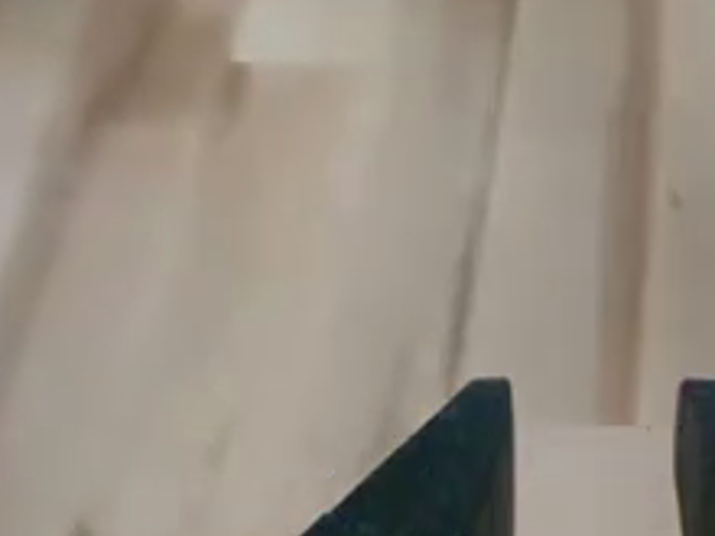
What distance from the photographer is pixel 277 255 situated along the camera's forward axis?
28.9 centimetres

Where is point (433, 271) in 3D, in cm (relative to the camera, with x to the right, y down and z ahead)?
(2.1, 0.1, 27.4)

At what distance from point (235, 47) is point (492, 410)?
258mm

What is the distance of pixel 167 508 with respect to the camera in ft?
0.847

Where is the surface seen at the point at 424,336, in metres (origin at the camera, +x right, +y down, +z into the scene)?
(0.018, 0.017, 0.265)

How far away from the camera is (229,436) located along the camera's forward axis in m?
0.264

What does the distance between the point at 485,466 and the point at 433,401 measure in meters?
0.173

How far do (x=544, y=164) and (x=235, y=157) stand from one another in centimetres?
9.0

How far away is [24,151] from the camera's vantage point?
332 millimetres

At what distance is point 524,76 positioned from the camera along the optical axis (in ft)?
0.987

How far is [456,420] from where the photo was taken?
94 millimetres

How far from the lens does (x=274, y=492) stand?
0.831 feet

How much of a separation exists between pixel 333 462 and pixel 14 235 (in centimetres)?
12.4

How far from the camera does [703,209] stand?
0.264 metres

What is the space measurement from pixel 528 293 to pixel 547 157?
0.043 meters

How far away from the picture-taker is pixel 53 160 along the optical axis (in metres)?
0.328

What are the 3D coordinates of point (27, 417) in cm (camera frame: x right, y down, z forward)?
(-8.2, 3.8, 28.2)
